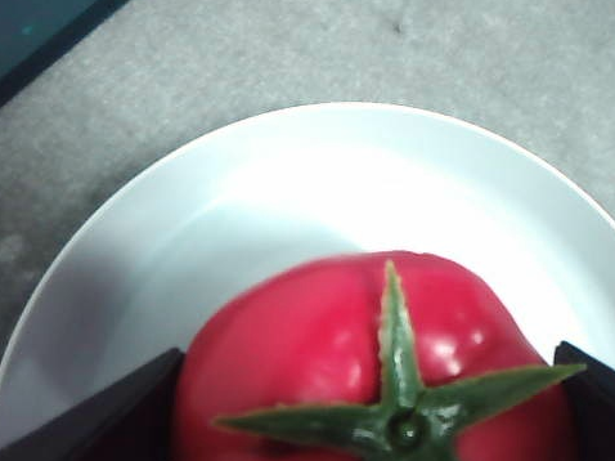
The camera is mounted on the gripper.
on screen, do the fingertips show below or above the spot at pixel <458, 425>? Above
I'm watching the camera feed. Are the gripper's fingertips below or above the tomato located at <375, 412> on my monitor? Above
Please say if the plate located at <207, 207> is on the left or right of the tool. Left
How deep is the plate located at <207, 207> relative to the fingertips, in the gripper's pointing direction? 5.7 centimetres
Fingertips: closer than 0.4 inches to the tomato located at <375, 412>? No
